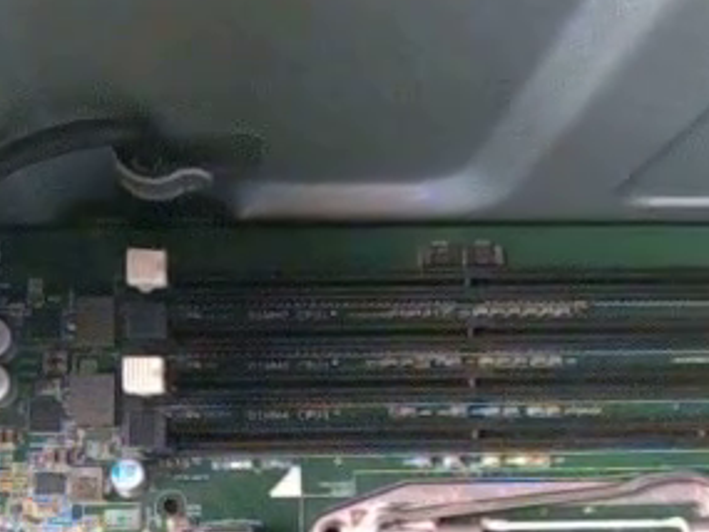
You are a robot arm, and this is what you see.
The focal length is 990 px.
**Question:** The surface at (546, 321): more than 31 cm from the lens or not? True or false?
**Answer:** false

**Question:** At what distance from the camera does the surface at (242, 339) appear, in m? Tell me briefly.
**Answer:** In camera coordinates, the surface at (242, 339) has a depth of 0.197 m.

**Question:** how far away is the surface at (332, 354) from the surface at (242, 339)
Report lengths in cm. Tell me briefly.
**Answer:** The estimated distance from the surface at (332, 354) to the surface at (242, 339) is 1.8 cm.

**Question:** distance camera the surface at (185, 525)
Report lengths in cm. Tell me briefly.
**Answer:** Along the camera's viewing axis, the surface at (185, 525) is 18.7 cm out.

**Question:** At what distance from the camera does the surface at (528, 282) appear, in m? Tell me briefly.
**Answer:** Seen from the camera, the surface at (528, 282) lies at a depth of 0.208 m.

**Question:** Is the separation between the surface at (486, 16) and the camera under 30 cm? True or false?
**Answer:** true

